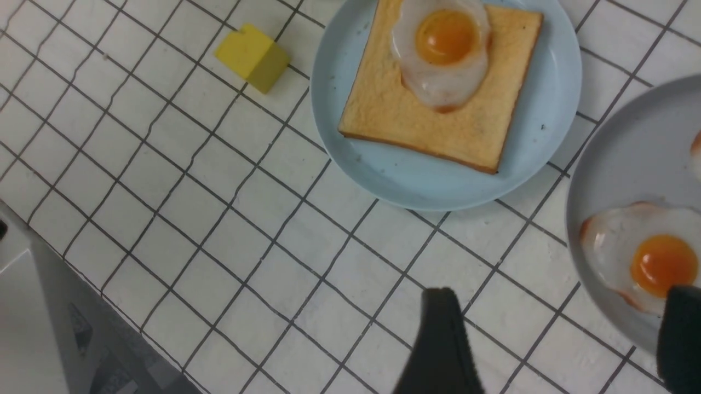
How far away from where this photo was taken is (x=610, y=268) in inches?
12.61

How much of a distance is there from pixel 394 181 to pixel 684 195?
0.620ft

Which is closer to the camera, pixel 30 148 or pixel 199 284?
pixel 199 284

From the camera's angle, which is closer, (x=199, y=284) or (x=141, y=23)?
(x=199, y=284)

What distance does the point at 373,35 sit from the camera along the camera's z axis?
1.210 ft

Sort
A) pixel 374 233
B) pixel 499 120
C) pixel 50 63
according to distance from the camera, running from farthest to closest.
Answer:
pixel 50 63, pixel 374 233, pixel 499 120

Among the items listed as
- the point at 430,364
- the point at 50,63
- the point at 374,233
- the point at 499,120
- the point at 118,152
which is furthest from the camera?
the point at 50,63

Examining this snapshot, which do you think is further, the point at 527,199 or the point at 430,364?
the point at 527,199

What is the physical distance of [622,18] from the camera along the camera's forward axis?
34.7 centimetres

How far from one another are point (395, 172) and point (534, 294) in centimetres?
12.9

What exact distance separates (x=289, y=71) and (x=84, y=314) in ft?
1.042

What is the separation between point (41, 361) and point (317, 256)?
274 mm

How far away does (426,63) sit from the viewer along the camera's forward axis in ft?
1.155

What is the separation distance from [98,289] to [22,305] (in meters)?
0.089

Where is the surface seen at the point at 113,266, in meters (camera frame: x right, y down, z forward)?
(-0.208, 0.050, 0.418)

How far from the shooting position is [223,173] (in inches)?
15.91

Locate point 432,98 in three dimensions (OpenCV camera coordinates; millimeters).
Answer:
(50, -76, 350)

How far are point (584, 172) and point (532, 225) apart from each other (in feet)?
0.158

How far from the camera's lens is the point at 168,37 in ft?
1.430

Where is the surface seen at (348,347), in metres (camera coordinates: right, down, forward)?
(-0.009, 0.103, 0.360)

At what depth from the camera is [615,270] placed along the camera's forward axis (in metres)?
0.319

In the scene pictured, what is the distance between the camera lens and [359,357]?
35.8 cm

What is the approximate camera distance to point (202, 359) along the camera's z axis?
387 mm
